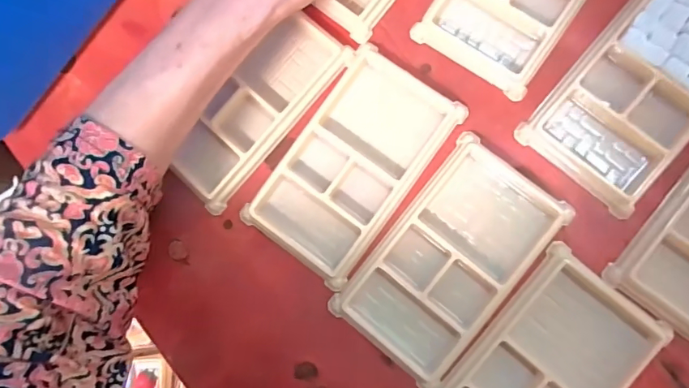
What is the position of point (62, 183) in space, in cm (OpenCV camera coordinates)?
(-12.8, -0.5, 21.7)

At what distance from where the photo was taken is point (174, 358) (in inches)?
12.23

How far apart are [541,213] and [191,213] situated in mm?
221

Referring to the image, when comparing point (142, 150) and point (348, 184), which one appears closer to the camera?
point (142, 150)

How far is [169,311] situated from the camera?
1.022 ft

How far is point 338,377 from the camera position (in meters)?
0.291

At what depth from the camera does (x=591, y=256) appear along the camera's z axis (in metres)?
0.277

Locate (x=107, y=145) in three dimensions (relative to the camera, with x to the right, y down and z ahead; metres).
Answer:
(-0.110, -0.023, 0.222)

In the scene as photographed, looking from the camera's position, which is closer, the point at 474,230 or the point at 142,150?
the point at 142,150

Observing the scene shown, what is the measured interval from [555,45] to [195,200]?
0.250 metres

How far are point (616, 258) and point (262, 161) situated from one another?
22.3cm

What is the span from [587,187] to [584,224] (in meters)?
0.022

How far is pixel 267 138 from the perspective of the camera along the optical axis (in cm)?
30.3

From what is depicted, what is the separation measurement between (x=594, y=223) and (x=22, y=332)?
301 millimetres

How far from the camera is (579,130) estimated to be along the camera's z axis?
0.279 m

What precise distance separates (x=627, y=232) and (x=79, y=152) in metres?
0.298

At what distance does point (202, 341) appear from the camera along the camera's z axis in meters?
0.306

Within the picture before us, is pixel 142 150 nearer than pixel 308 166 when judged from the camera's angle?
Yes

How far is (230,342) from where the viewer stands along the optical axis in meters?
0.303

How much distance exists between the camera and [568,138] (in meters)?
0.281

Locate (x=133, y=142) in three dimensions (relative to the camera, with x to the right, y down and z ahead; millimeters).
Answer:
(-100, -24, 226)
